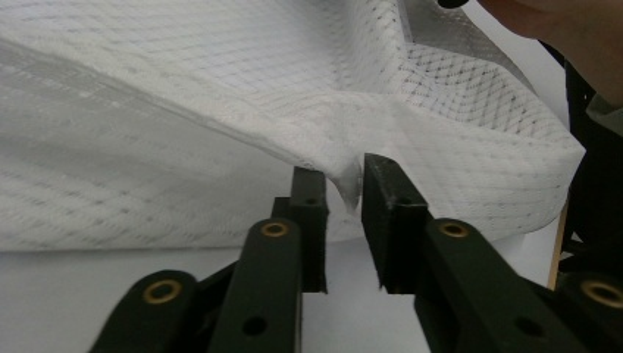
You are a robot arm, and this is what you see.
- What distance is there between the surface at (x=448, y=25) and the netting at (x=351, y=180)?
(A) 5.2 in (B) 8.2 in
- B
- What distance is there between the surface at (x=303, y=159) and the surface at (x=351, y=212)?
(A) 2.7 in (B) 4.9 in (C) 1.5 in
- C
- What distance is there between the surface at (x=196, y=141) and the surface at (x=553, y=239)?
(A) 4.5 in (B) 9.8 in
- B
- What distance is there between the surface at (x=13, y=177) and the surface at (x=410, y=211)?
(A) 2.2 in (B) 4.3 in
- B
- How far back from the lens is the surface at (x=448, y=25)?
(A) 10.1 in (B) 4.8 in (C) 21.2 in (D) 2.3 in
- A
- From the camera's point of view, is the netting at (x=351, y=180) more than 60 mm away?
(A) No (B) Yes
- B
